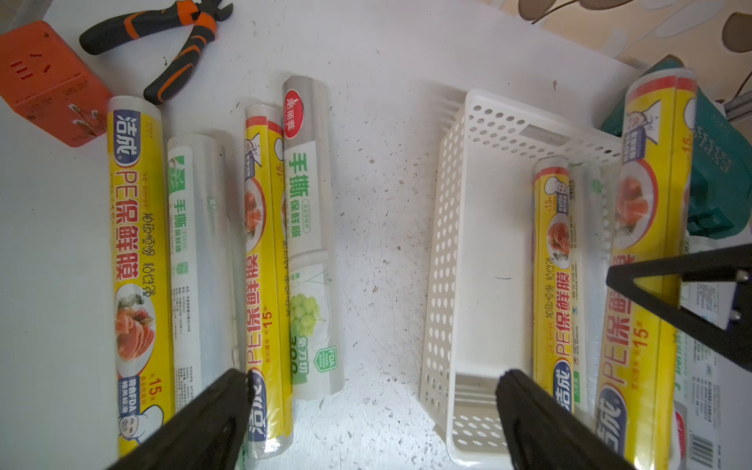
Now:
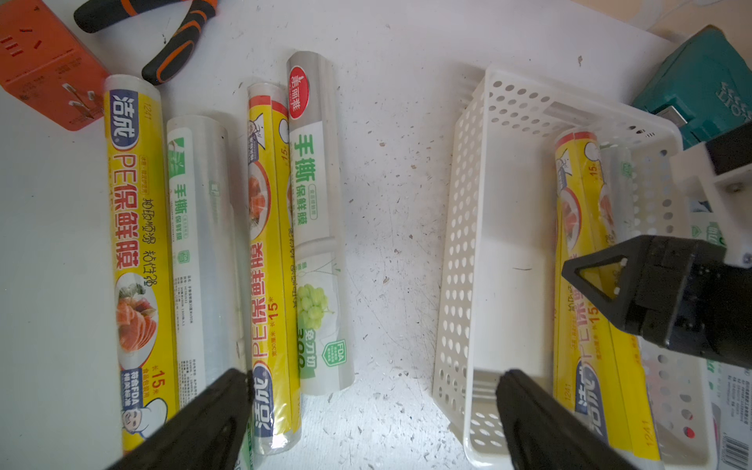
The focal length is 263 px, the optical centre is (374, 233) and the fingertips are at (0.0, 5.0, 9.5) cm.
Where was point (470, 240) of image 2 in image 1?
[453, 252]
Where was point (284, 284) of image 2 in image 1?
[278, 293]
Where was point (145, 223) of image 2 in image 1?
[145, 236]
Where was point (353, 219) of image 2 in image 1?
[344, 231]
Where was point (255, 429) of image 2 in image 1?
[249, 434]
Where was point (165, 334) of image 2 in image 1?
[162, 343]
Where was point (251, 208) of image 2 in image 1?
[247, 221]
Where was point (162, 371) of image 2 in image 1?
[159, 378]
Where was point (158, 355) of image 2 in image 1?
[155, 363]
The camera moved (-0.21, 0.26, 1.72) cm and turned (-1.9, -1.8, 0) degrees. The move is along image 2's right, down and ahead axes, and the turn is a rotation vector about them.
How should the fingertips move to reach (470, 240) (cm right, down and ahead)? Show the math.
In image 1: (453, 252)
Lens distortion: small
Corrected for the turn = (453, 252) rotated by (1.9, 1.8, 0) degrees = (462, 243)
Shift in x = 462 − 470 = -8 px, too small to triangulate
Estimated depth ≈ 24.5 cm
Right of the camera = (x − centre x) × depth ÷ focal length = (470 − 374) × 24.5 ÷ 263 = 8.9 cm
Down from the camera = (y − centre y) × depth ÷ focal length = (240 − 233) × 24.5 ÷ 263 = 0.7 cm
From the fingertips = (right, down, depth) − fingertips = (8.9, 0.7, 24.5) − (0.0, 5.0, 9.5) = (8.9, -4.3, 15.0) cm
Would the fingertips close on that exact spot? no
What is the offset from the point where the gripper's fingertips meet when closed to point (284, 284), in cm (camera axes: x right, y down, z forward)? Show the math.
In image 1: (278, 293)
Lens distortion: small
Corrected for the turn = (278, 293) rotated by (1.9, 1.8, 0) degrees = (288, 283)
Shift in x = 288 − 284 = 4 px, too small to triangulate
Estimated depth ≈ 23.4 cm
Right of the camera ≈ -8.0 cm
Down from the camera ≈ 4.2 cm
From the fingertips = (right, down, depth) − fingertips = (-8.0, 4.2, 23.4) − (0.0, 5.0, 9.5) = (-8.0, -0.8, 13.9) cm
Would the fingertips close on that exact spot? no
